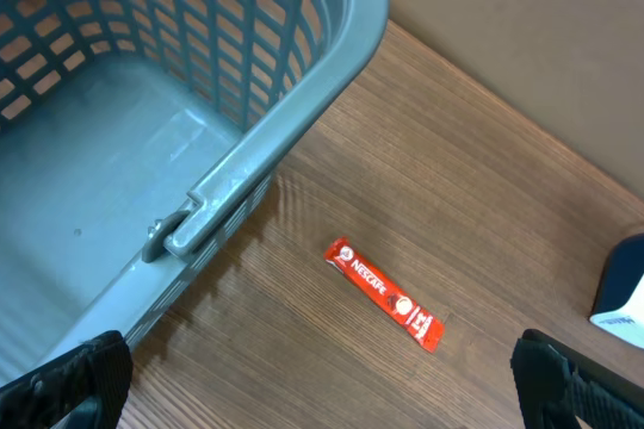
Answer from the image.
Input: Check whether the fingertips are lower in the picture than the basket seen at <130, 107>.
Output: Yes.
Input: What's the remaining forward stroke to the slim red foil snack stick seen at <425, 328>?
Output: Close to 253 mm.
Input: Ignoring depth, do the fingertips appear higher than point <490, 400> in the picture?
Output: Yes.
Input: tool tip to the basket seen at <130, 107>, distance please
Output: Close to 410 mm.
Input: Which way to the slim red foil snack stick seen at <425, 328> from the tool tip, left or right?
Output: Right!
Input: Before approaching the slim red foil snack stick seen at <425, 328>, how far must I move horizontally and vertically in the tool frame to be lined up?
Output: The gripper should go 110 mm to the right and 223 mm down.
